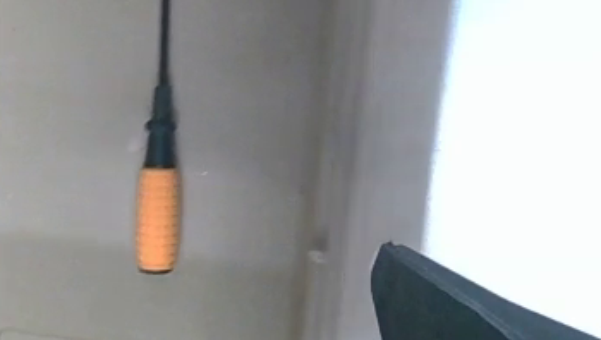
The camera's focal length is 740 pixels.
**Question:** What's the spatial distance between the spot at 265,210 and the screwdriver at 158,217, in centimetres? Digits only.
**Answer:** 5.6

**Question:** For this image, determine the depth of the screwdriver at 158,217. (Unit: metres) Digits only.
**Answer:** 0.380

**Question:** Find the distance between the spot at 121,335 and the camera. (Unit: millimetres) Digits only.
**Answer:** 405

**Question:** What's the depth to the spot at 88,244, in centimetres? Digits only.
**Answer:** 39.5

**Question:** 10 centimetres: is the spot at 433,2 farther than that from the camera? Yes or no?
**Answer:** yes

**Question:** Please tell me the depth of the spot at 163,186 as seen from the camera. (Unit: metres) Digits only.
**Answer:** 0.377

